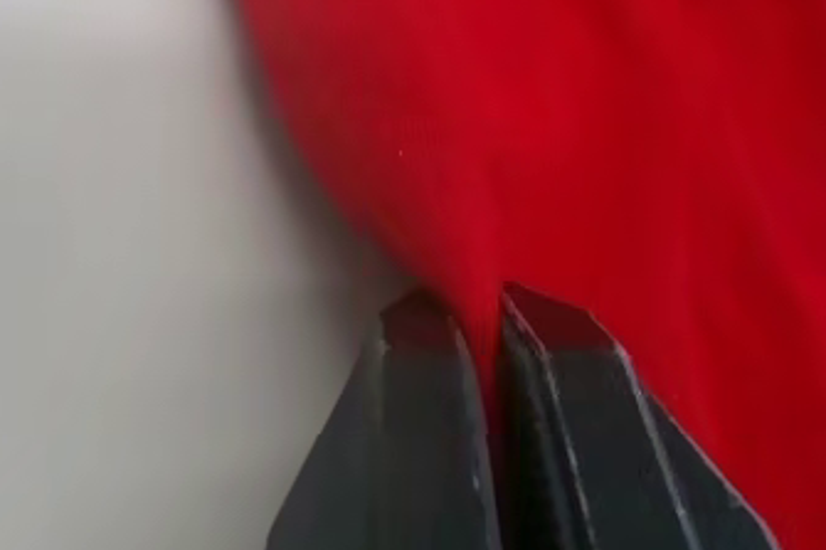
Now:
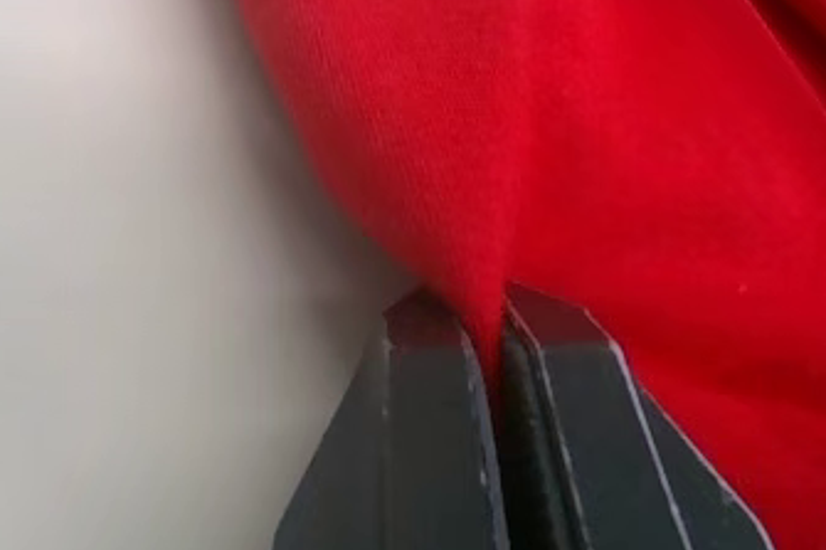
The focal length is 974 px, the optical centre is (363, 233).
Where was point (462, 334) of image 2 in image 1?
on the gripper
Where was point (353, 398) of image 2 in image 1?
on the gripper
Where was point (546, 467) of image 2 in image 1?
on the gripper
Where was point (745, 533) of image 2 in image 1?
on the gripper
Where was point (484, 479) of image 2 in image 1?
on the gripper
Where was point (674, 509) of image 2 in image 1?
on the gripper
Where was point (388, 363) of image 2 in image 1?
on the gripper
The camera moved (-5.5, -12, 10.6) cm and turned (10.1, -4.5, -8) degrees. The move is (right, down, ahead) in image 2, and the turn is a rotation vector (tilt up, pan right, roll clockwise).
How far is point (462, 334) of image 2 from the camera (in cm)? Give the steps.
Match in image 1: it moves with the camera, so can't triangulate
Depth ≈ 7.5 cm
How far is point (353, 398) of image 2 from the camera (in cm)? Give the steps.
Match in image 1: it moves with the camera, so can't triangulate
Depth ≈ 7.1 cm
